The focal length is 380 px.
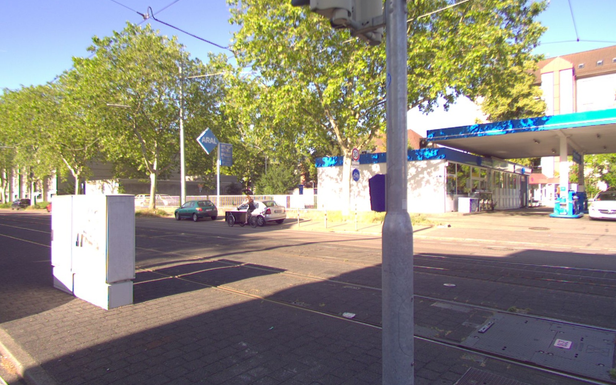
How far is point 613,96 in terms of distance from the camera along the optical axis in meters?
51.0

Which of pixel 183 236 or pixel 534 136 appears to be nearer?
pixel 183 236

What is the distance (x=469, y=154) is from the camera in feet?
86.7

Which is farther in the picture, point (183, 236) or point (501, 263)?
point (183, 236)

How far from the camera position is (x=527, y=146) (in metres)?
26.5

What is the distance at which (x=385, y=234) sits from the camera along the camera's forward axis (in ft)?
54.0

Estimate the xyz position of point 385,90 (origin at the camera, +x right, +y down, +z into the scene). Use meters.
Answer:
(0.37, -0.47, 1.84)

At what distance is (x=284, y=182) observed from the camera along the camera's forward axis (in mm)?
31309

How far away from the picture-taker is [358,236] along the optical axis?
1576 cm

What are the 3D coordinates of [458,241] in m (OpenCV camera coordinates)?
(5.32, 1.69, 13.72)

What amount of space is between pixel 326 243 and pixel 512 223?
1103cm

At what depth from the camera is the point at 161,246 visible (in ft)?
35.4

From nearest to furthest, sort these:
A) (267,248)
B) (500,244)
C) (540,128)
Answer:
1. (267,248)
2. (500,244)
3. (540,128)

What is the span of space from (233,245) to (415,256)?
5141 millimetres

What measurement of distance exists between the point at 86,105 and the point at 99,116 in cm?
231

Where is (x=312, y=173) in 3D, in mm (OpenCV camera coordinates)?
(571, -2921, 59658)

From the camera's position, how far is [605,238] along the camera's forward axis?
518 inches

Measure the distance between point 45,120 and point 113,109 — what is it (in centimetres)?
1353

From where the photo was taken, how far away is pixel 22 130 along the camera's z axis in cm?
3733

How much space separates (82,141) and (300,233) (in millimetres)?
27754

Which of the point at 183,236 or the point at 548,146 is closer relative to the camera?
the point at 183,236

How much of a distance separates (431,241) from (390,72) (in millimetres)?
12507

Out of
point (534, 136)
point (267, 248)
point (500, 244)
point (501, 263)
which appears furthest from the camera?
point (534, 136)
